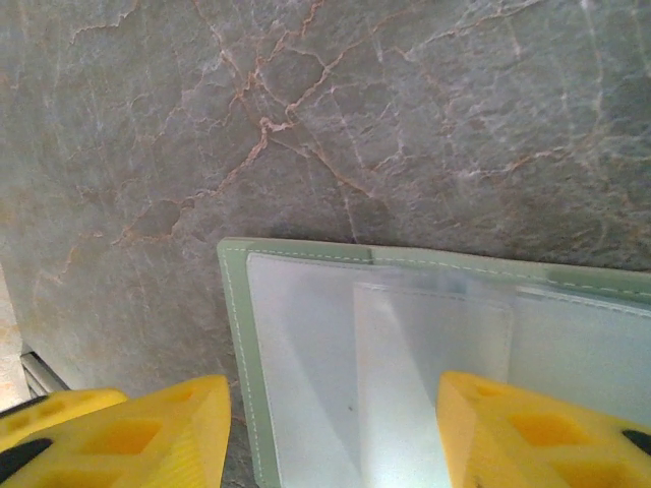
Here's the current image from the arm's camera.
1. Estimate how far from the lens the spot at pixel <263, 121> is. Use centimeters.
I'd say 12.7 centimeters.
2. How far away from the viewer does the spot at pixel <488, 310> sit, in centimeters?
Maybe 9.2 centimeters.
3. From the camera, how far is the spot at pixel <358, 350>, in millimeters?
Estimated at 117 millimeters.
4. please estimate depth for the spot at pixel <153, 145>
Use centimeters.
It's about 17.3 centimeters away.
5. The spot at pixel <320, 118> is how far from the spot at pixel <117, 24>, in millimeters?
The distance is about 119 millimeters.
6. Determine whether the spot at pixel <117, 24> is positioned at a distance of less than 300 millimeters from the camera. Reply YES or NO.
YES.
